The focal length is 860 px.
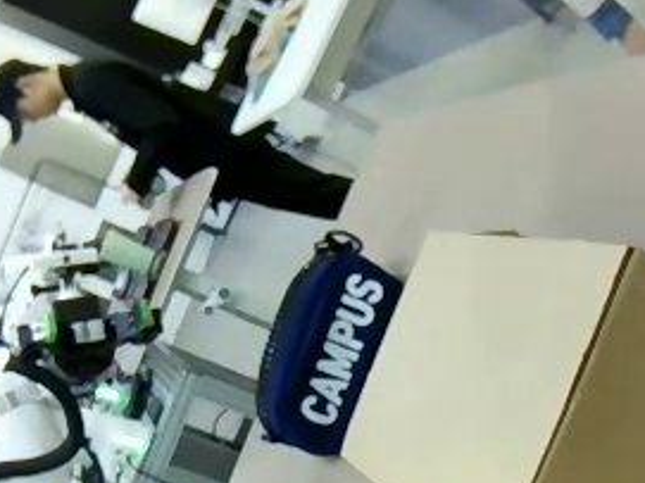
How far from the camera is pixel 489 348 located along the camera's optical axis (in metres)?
0.502

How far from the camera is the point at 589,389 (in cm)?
41.7

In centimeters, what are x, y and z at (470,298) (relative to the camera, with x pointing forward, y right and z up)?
(54.9, 9.4, -3.5)

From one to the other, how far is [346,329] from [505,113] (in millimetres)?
263

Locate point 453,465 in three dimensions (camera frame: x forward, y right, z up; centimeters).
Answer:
(47.7, 7.4, -12.6)

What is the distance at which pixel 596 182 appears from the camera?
24.99 inches

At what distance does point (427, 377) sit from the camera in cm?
55.2

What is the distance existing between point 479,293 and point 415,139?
50.8cm

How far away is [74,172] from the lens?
5.760 metres

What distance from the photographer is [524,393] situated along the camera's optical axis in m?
0.446

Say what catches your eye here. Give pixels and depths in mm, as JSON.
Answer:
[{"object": "box", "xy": [539, 398], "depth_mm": 434}]

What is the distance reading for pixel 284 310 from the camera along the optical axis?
34.15 inches

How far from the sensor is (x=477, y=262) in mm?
567
